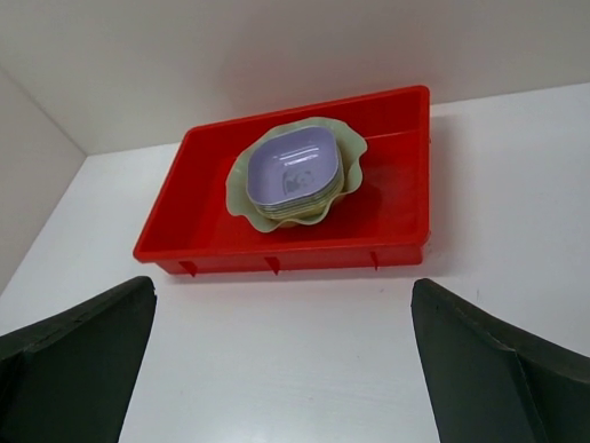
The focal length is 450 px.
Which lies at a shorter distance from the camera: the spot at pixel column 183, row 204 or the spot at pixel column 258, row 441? spot at pixel column 258, row 441
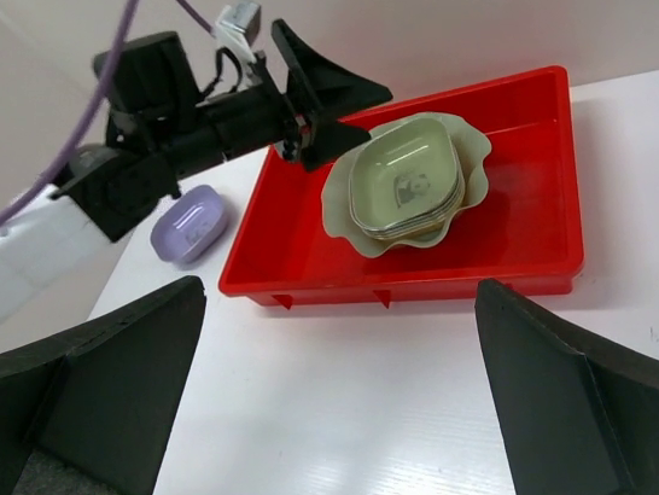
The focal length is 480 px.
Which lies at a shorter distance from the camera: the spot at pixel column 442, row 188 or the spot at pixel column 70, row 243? spot at pixel column 70, row 243
